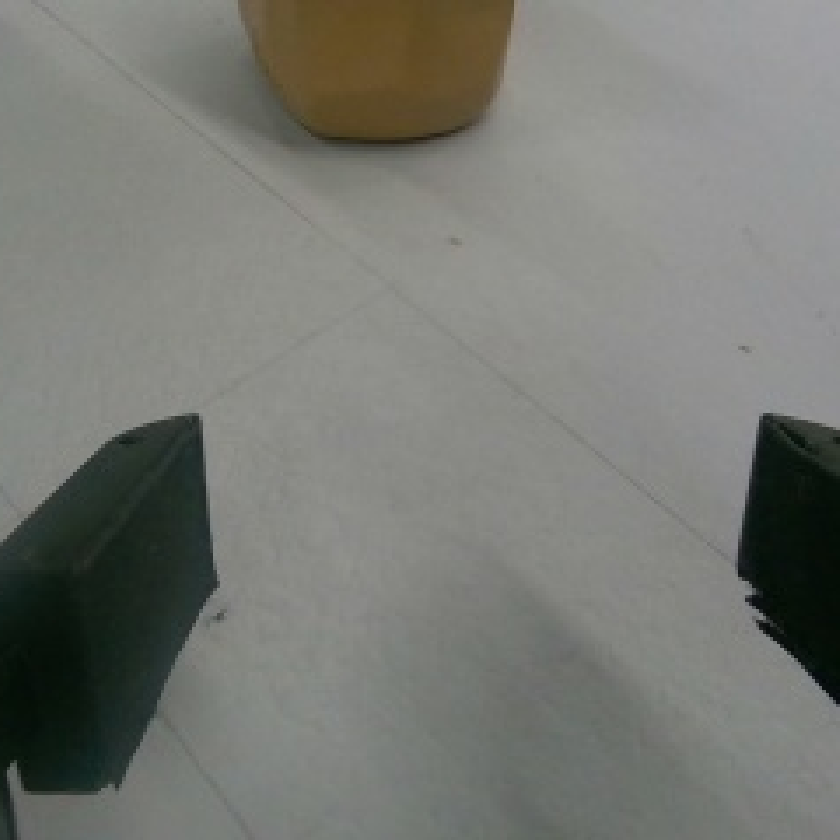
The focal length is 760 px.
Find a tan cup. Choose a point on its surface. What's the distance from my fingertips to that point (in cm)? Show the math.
Where the fingertips would meet: at (468, 463), depth ≈ 11.2 cm
Tan cup: at (379, 64), depth ≈ 19.1 cm
Ahead = object depth - fingertip depth = 19.1 - 11.2 = 7.9 cm
Right of the fingertips ≈ -1.6 cm
Down from the fingertips ≈ -9.6 cm
Straight-line distance = sqrt(ahead^2 + right^2 + down^2) = sqrt(7.9^2 + (-1.6)^2 + (-9.6)^2) = 12.5 cm
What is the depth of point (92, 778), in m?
0.065
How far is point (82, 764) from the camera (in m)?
0.064
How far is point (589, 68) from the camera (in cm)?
24.5
